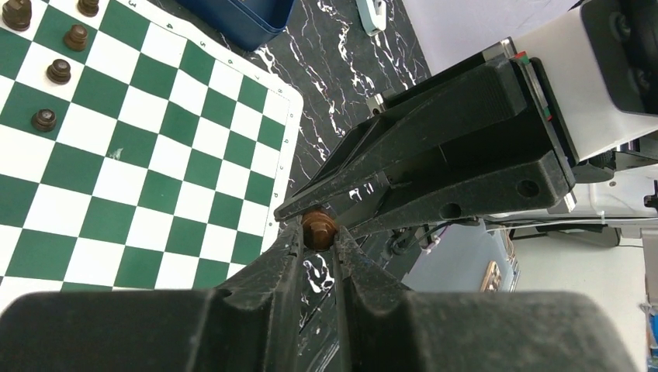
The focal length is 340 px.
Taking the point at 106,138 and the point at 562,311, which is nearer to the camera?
the point at 562,311

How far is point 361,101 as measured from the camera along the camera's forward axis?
0.563m

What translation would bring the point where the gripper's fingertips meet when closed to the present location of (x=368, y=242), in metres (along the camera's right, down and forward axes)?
(0.077, 0.068, 0.397)

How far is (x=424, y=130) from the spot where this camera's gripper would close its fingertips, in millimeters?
63

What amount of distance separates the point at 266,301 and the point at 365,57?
22.83 inches

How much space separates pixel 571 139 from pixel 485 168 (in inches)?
1.37

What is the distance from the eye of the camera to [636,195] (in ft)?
1.289

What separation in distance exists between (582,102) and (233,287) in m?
0.145

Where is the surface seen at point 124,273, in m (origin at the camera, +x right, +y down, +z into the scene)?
(-0.182, 0.078, 0.304)

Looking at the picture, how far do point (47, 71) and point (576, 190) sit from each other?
22.68 inches

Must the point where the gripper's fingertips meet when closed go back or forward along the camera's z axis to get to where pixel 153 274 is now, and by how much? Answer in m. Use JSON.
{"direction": "forward", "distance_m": 0.172}

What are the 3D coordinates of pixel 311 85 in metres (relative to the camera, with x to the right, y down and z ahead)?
(-0.016, -0.150, 0.485)

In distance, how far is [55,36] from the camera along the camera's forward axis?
28.3cm

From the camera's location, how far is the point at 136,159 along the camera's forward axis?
1.045ft

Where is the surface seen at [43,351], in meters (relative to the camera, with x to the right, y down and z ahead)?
(-0.025, 0.015, 0.030)

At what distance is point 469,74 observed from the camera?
0.426 ft

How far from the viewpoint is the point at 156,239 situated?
0.325 m

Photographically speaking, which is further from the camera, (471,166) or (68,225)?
(68,225)

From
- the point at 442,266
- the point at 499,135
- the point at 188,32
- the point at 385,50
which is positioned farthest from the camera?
the point at 442,266

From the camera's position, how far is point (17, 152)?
0.261 meters

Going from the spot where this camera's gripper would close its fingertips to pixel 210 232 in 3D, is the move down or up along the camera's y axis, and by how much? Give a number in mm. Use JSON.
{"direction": "down", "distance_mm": 29}

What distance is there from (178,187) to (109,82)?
0.115 meters

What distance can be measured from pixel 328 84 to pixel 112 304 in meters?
0.507

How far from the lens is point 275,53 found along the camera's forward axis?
0.444 m

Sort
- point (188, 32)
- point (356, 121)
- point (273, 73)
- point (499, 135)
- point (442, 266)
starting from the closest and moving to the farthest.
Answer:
point (499, 135) < point (188, 32) < point (273, 73) < point (356, 121) < point (442, 266)

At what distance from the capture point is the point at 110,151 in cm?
30.5

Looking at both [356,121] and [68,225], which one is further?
[356,121]
